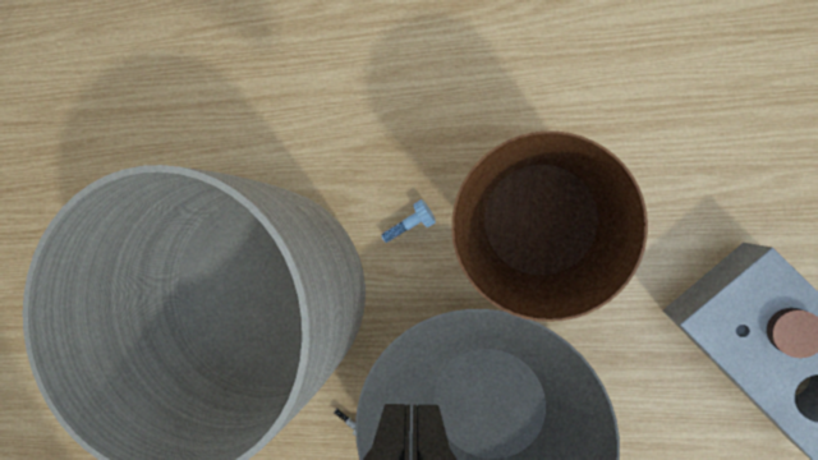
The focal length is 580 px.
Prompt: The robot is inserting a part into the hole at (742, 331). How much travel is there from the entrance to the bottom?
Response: 7 mm

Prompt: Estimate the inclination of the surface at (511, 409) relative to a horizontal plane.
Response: 0 degrees

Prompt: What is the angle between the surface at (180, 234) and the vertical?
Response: 6 degrees

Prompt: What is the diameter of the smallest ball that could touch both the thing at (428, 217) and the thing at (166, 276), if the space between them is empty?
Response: 23 mm

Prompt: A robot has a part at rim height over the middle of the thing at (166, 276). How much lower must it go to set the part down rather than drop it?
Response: 132 mm

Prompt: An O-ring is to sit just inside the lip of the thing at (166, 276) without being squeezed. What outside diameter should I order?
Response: 166 mm

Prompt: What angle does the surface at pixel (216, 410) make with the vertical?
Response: 5 degrees

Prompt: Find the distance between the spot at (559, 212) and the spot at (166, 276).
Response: 296 mm

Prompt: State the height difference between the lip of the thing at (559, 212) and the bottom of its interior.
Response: 133 mm

